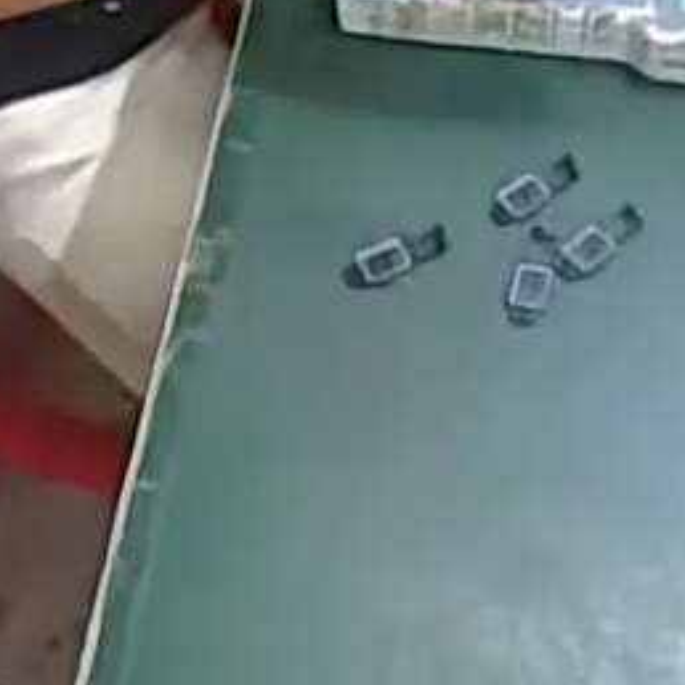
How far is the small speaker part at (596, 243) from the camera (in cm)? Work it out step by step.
Edges: (554, 271), (643, 221)
True span ≈ 3.8 cm
Span in pixels = √((643 - 554)² + (271 - 221)²) = 102 px
Focal length ≈ 1690 px
Depth = focal length · true span / span in pixels = 1690 · 3.8 / 102 = 63.0 cm
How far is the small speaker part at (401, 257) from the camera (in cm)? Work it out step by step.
Edges: (343, 280), (446, 236)
True span ≈ 4.2 cm
Span in pixels = √((446 - 343)² + (280 - 236)²) = 112 px
Depth = focal length · true span / span in pixels = 1690 · 4.2 / 112 = 63.4 cm
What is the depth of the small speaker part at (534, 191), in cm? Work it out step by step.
Edges: (490, 219), (577, 166)
True span ≈ 3.9 cm
Span in pixels = √((577 - 490)² + (219 - 166)²) = 102 px
Depth = focal length · true span / span in pixels = 1690 · 3.9 / 102 = 64.6 cm
